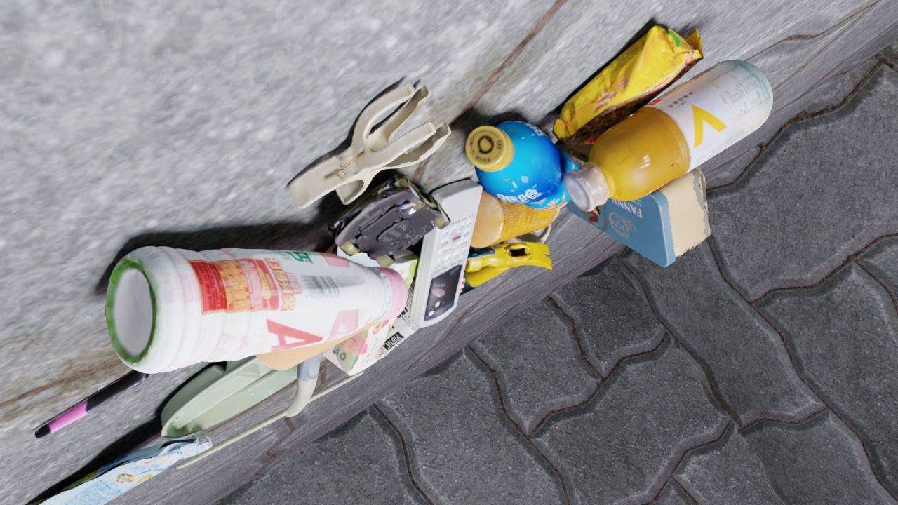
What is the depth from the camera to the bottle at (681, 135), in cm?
54.7
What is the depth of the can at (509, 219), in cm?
68.0
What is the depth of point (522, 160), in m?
0.506
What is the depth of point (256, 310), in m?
0.376
